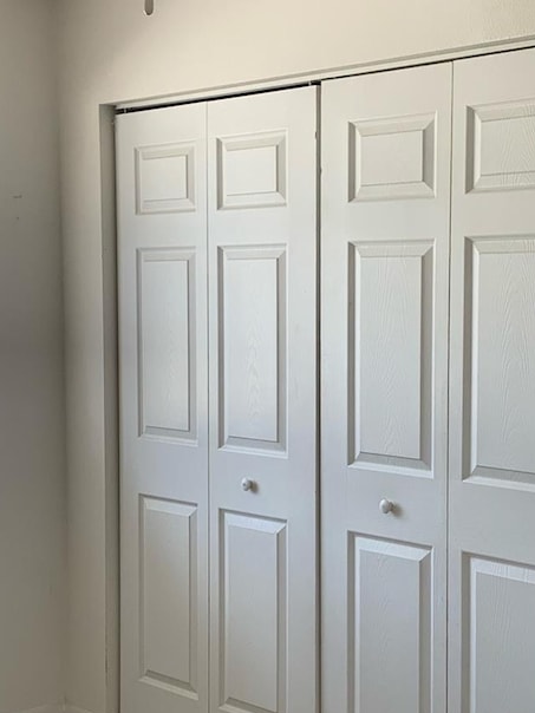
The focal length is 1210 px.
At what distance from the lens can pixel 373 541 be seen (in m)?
3.15

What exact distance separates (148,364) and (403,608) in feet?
3.85

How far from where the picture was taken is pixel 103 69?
379 centimetres

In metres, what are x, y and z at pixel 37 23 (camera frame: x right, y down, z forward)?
(-0.73, -1.06, 3.92)

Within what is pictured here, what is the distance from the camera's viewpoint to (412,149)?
3.01 m

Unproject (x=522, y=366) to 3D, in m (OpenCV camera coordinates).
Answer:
(0.60, 0.02, 2.82)

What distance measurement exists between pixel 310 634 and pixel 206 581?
0.43 metres

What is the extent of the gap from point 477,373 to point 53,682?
1.96 meters

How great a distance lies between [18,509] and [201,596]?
712 mm

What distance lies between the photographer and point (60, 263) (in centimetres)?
398

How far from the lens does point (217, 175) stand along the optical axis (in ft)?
11.5

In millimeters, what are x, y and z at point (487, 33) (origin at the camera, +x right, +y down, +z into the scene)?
(506, -743, 2807)

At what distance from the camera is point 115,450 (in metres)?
3.89

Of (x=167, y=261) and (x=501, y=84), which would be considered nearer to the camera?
(x=501, y=84)

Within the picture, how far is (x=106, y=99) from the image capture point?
12.4 feet

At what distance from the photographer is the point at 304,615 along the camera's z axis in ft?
10.9

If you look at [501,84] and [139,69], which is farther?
[139,69]

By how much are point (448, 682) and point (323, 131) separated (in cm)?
146

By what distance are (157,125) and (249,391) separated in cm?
87

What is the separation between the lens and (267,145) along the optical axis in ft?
11.0

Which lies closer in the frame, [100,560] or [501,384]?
[501,384]
